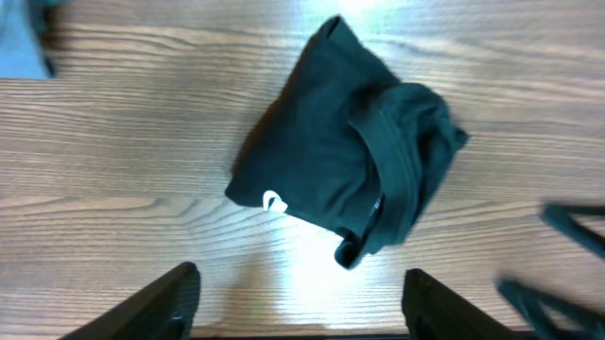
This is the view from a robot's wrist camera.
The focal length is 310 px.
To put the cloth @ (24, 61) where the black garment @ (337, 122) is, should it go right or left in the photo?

Right

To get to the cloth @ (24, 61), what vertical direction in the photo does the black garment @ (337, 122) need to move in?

Up

